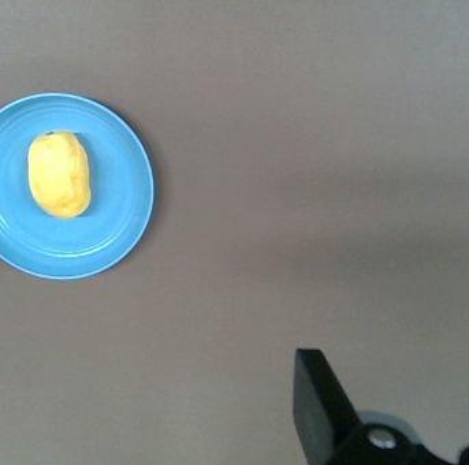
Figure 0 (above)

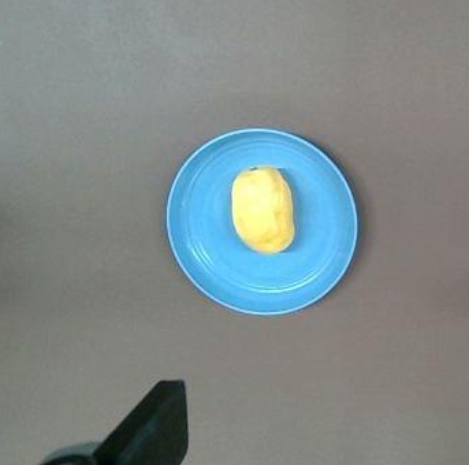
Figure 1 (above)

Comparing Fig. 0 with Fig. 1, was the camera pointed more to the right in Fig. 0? yes
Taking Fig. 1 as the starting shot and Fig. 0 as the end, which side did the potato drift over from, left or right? right
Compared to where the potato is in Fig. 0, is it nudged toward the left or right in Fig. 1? right
